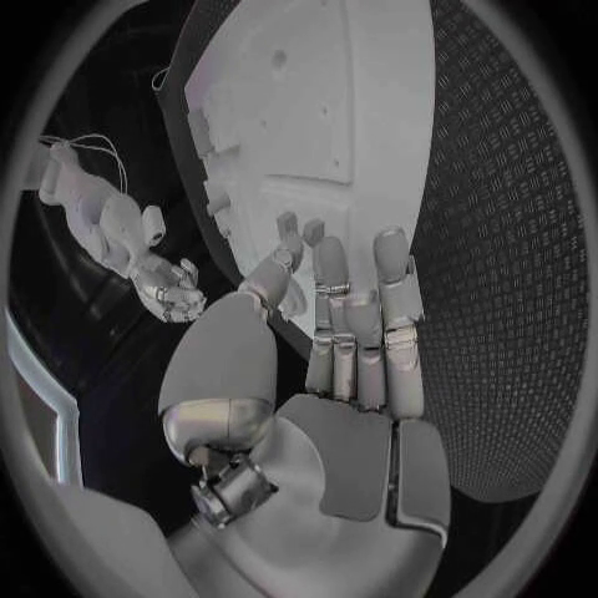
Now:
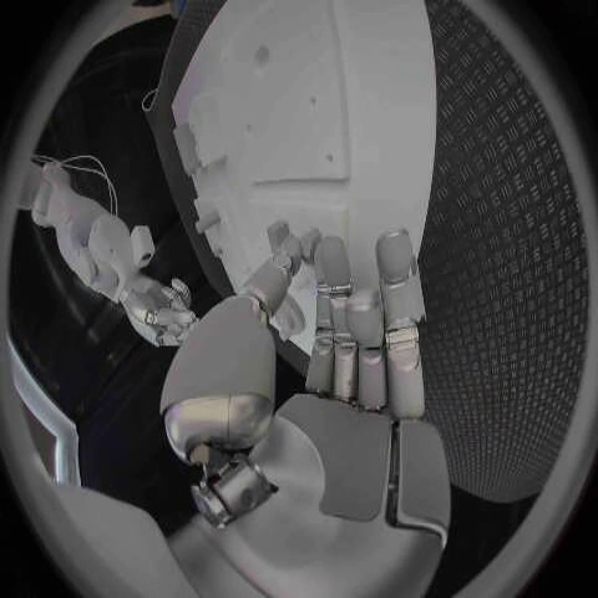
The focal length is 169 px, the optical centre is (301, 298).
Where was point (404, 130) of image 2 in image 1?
[404, 145]
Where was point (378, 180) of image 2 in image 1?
[378, 186]
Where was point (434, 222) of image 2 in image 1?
[425, 229]
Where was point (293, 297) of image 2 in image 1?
[296, 280]
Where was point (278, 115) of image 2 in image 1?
[291, 116]
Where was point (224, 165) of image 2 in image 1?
[237, 153]
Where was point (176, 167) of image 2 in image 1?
[186, 148]
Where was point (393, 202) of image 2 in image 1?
[390, 207]
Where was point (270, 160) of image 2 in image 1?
[282, 156]
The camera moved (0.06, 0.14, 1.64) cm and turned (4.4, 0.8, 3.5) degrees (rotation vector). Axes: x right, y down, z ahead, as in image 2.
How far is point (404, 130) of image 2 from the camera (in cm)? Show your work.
Match in image 1: (404, 145)
Lens distortion: too large to triangulate
Depth by eye ≈ 6.2 cm
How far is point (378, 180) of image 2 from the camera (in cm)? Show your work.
Match in image 1: (378, 186)
Lens distortion: too large to triangulate
Depth by eye ≈ 8.5 cm
